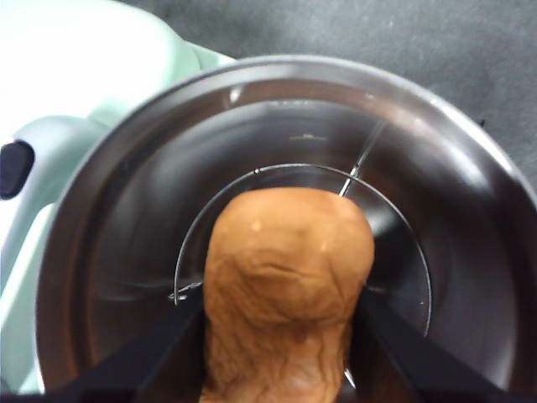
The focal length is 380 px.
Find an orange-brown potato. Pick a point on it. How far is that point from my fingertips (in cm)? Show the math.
Where the fingertips would meet: pixel (278, 291), depth ≈ 12.3 cm
Orange-brown potato: pixel (289, 256), depth ≈ 9.3 cm
Ahead = object depth - fingertip depth = 9.3 - 12.3 = -3.0 cm
Right of the fingertips ≈ 0.3 cm
Down from the fingertips ≈ -1.6 cm
Total distance = √(ahead² + right² + down²) = √((-3.0)² + 0.3² + (-1.6)²) = 3.4 cm
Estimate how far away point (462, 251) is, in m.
0.118
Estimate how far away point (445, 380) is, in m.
0.069
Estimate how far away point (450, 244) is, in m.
0.121
